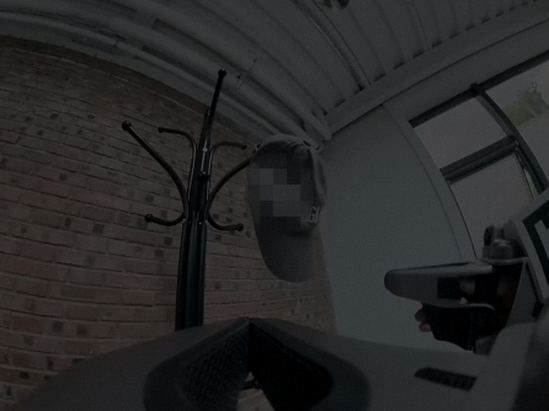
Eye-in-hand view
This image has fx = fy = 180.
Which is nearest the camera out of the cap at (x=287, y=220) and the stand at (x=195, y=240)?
the cap
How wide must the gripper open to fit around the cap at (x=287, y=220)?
11.2 cm
